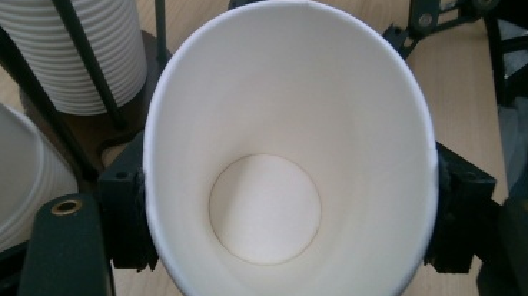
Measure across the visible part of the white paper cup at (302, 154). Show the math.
Real size ~ 6.8 cm
Endpoints: (145, 157), (435, 152)
Size in the image = sqrt((435 - 145)**2 + (157 - 152)**2) = 290 px
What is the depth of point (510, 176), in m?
0.25
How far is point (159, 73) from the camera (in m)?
0.23
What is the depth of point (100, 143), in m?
0.20
